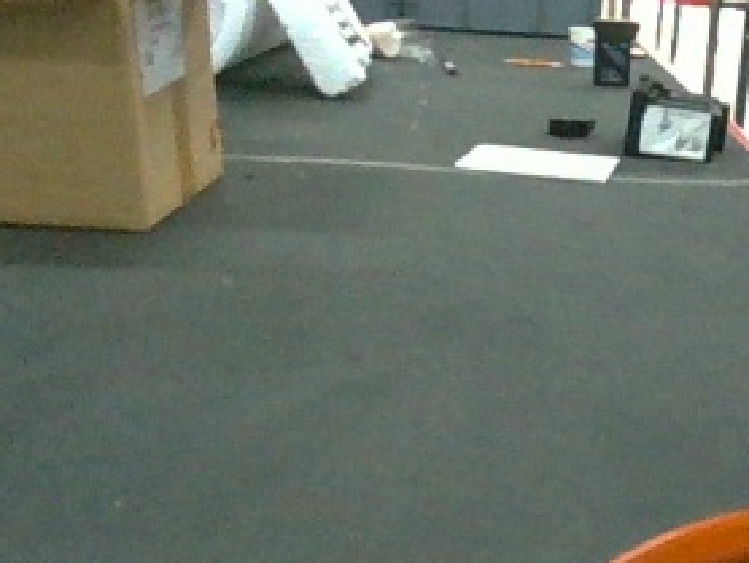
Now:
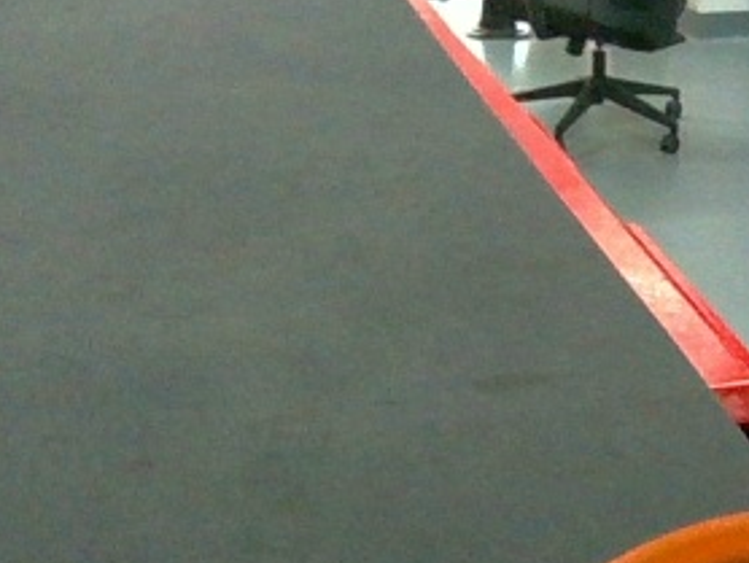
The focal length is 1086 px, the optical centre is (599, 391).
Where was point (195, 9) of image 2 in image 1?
[601, 209]
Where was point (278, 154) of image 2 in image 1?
out of view
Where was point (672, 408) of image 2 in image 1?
out of view
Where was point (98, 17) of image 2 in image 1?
[522, 216]
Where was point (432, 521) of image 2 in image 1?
out of view
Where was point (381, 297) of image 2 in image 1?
out of view
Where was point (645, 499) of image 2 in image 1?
out of view
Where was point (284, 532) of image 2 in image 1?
out of view
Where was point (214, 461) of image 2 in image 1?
out of view
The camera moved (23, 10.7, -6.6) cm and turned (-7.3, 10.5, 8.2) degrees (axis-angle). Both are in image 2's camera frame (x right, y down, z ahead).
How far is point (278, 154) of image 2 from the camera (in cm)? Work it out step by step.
In image 1: out of view, so can't triangulate
Depth ≈ 88.2 cm
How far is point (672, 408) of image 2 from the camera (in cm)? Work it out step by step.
In image 1: out of view, so can't triangulate
Depth ≈ 56.0 cm
